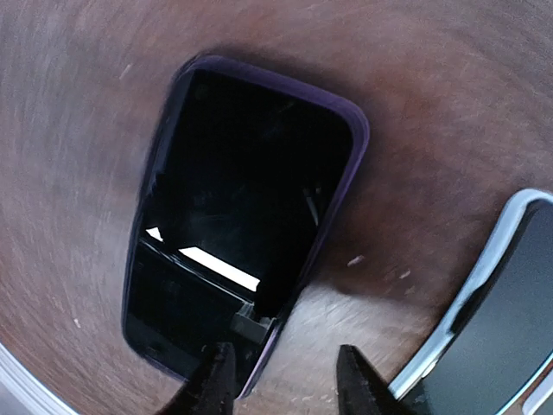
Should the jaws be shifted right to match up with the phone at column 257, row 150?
Nope.

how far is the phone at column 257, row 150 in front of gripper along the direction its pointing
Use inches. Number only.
1.6

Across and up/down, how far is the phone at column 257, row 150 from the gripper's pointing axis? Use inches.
0.4 to the left and 2.5 up

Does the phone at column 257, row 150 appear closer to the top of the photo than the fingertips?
Yep.

